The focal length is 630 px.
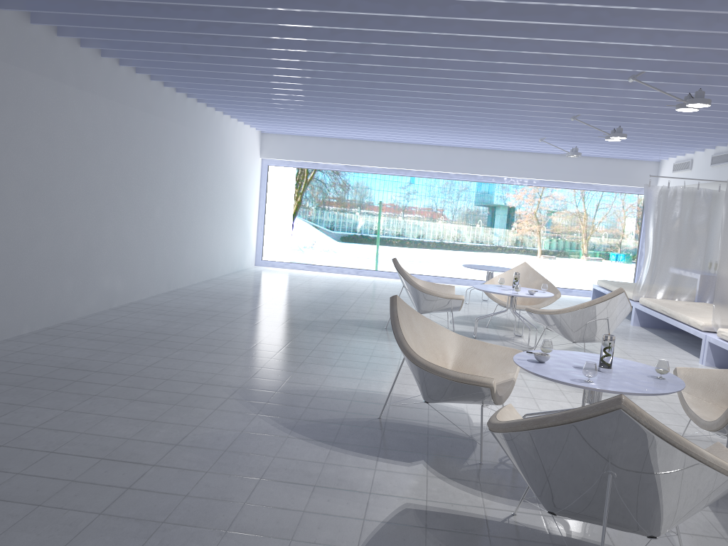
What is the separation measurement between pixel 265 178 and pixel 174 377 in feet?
25.7

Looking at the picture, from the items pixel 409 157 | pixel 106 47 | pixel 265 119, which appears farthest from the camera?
pixel 409 157

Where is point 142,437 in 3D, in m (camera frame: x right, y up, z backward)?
(-1.13, -0.84, -3.21)

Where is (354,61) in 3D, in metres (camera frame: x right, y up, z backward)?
(-0.08, 1.79, -5.33)

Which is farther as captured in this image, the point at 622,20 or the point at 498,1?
the point at 622,20

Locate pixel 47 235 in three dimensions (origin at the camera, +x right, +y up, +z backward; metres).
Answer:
(-2.69, 0.32, -5.35)

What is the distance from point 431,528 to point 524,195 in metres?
11.0

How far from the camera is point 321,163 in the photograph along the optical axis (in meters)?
11.6

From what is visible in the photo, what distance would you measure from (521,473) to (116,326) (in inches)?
174

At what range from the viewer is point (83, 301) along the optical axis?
602cm

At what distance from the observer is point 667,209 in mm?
8200

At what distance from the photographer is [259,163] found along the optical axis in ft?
37.9

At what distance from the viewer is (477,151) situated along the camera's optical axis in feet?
36.5

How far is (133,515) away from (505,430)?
146 cm

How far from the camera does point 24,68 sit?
4862mm

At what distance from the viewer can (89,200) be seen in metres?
5.95

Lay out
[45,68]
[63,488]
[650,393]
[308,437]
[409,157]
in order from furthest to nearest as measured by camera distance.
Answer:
[409,157]
[45,68]
[308,437]
[650,393]
[63,488]

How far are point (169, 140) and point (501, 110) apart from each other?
13.0 ft

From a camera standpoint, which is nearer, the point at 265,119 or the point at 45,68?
the point at 45,68

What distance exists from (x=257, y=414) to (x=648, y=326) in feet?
20.8

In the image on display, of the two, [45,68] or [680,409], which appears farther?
[45,68]

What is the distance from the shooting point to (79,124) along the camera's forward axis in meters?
5.68

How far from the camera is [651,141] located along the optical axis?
8771 mm
